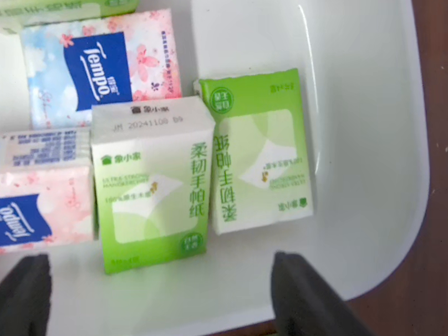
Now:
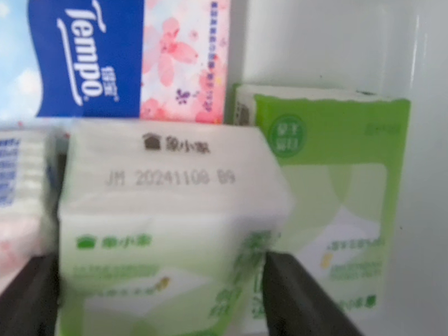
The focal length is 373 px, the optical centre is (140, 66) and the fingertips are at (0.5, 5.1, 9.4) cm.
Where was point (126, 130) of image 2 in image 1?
[122, 106]
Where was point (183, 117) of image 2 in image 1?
[157, 97]
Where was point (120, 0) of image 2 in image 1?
[111, 40]
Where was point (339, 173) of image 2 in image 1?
[259, 118]
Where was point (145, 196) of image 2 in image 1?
[134, 132]
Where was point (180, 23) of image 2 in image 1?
[146, 46]
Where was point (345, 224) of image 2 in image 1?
[271, 150]
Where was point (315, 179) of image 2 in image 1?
[245, 124]
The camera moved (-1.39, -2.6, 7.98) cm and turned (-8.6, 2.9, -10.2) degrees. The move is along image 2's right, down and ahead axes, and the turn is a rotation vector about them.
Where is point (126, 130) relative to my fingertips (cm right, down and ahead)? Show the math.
Match in image 1: (122, 106)
Lens distortion: small
Without the rotation = (122, 106) rotated by (8.6, -2.9, 10.2) degrees = (101, 45)
Parallax in y = 45 - 130 = -85 px
Pixels from centre = 45 - 66 = -21 px
Depth = (focal length × move down - pixels from centre × move ahead) / parallax = (373 × (-2.6) - (-21) × 7.98) / (-85) = (-969.8 - (-167.58)) / (-85) = -802.22 / (-85) = 9.4 cm
Right of the camera = (x - centre x) × depth / focal length = (126 - 140) × 9.4 / 373 = -0.4 cm
Down from the camera = (y - centre y) × depth / focal length = (130 - 66) × 9.4 / 373 = 1.6 cm
From the fingertips = (right, down, depth) - fingertips = (-0.4, 1.6, 9.4) - (0.5, 5.1, 9.4) = (-0.9, -3.5, 0.0) cm
Is that point where the fingertips would close? no
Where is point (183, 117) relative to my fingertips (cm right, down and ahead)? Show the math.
Match in image 1: (157, 97)
Lens distortion: small
Without the rotation = (157, 97) rotated by (8.6, -2.9, 10.2) degrees = (137, 42)
Parallax in y = 42 - 117 = -75 px
Pixels from centre = 42 - 66 = -24 px
Depth = (focal length × move down - pixels from centre × move ahead) / parallax = (373 × (-2.6) - (-24) × 7.98) / (-75) = (-969.8 - (-191.52)) / (-75) = -778.28 / (-75) = 10.4 cm
Right of the camera = (x - centre x) × depth / focal length = (183 - 140) × 10.4 / 373 = 1.2 cm
Down from the camera = (y - centre y) × depth / focal length = (117 - 66) × 10.4 / 373 = 1.4 cm
From the fingertips = (right, down, depth) - fingertips = (1.2, 1.4, 10.4) - (0.5, 5.1, 9.4) = (0.7, -3.7, 1.0) cm
Is that point where the fingertips would close? no
